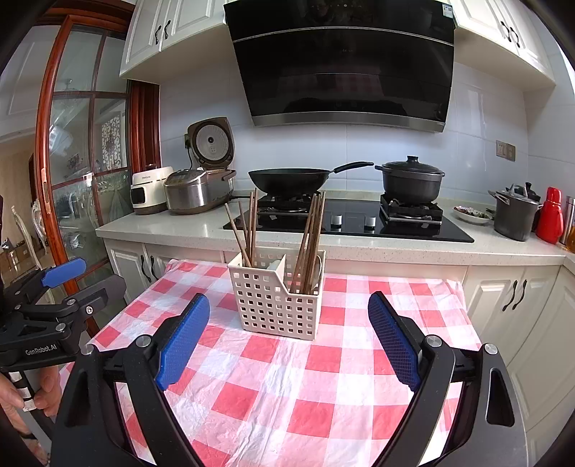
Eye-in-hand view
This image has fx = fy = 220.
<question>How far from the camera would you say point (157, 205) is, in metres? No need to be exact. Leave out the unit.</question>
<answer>0.96</answer>
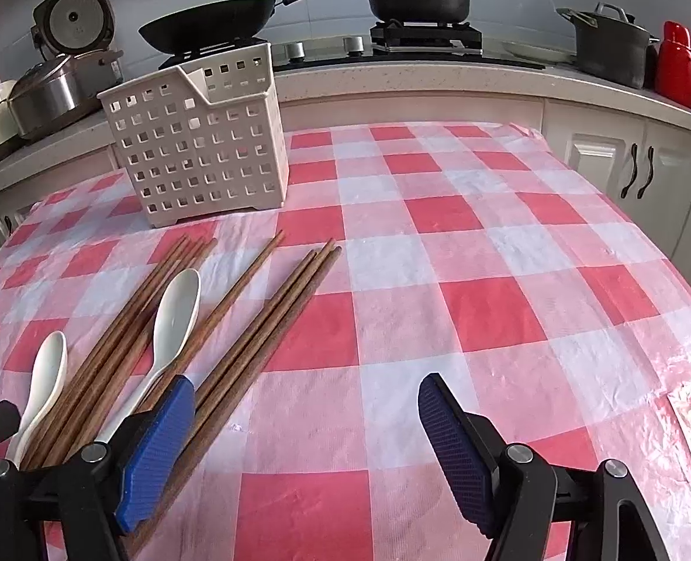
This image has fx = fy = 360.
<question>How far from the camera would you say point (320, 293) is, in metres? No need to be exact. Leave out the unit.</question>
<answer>0.23</answer>
